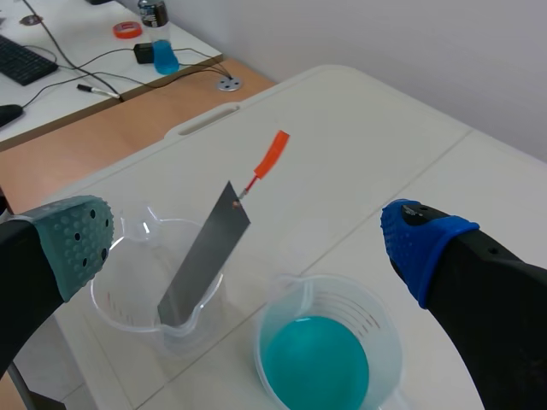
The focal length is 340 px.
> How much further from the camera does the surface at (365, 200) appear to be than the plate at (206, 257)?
approximately 15.3 cm
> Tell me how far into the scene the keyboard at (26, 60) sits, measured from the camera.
approximately 95.3 cm
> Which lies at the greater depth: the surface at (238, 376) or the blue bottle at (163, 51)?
the blue bottle at (163, 51)
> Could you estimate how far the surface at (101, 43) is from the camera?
approximately 105.2 cm
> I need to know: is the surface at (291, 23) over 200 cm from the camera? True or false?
false
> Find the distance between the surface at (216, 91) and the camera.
approximately 90.5 cm
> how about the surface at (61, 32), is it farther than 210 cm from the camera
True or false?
false
